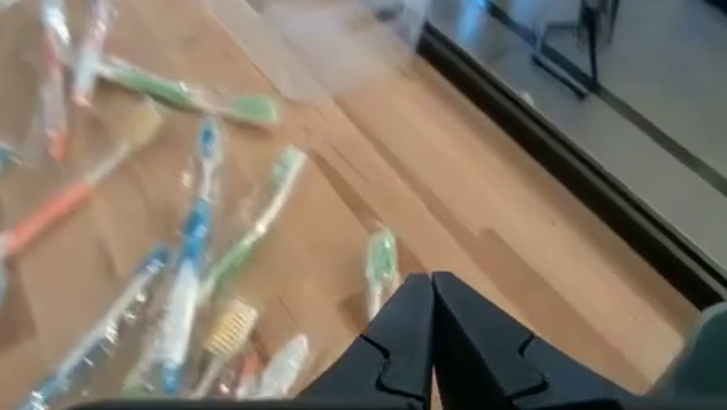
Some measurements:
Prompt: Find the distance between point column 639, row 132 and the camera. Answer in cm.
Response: I'd estimate 170.3 centimetres.

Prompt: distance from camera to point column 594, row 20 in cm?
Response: Approximately 159.0 centimetres.

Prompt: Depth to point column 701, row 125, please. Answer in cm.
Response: It's 175.3 centimetres away.

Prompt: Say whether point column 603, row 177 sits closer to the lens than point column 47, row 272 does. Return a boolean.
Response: False

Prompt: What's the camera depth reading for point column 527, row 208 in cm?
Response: Estimated at 33.3 centimetres.

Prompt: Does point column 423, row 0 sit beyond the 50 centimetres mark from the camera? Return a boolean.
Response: False

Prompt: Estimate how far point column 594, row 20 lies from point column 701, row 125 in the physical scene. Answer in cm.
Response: approx 59.2 centimetres

